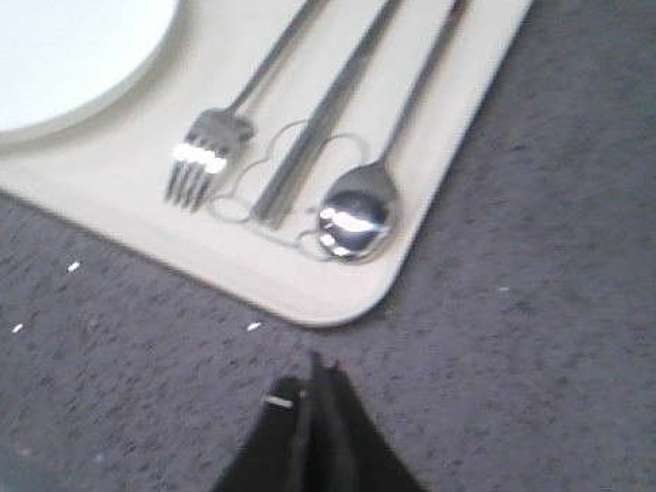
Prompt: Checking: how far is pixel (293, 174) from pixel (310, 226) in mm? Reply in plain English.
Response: A string stretched from pixel (293, 174) to pixel (310, 226) would measure 30 mm.

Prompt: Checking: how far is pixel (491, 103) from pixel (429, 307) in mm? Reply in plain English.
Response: A string stretched from pixel (491, 103) to pixel (429, 307) would measure 127 mm.

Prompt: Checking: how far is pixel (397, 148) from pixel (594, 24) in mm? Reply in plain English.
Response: A string stretched from pixel (397, 148) to pixel (594, 24) would measure 148 mm.

